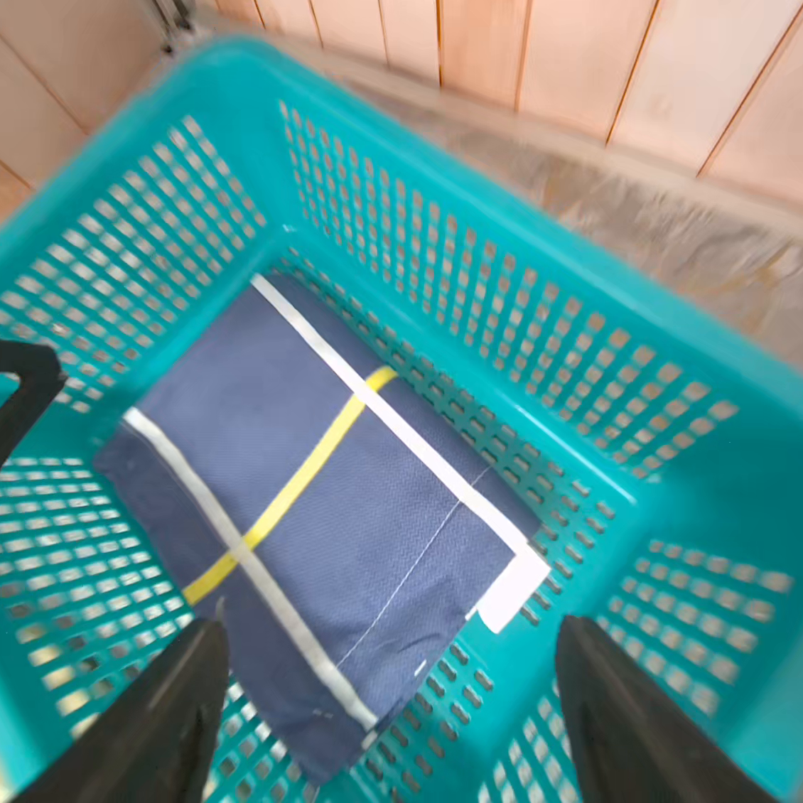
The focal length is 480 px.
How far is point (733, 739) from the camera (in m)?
0.129
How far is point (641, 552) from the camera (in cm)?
22.7
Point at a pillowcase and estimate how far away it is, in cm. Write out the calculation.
Location: (324, 482)
Edge pixels: (168, 372), (435, 661)
Size in pixels = sqrt((435 - 168)^2 + (661 - 372)^2) = 393 px
Real size ≈ 21.5 cm
Distance from the camera = focal length * real size / size in pixels = 480 * 21.5 / 393 = 26.3 cm
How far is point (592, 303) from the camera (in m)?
0.181
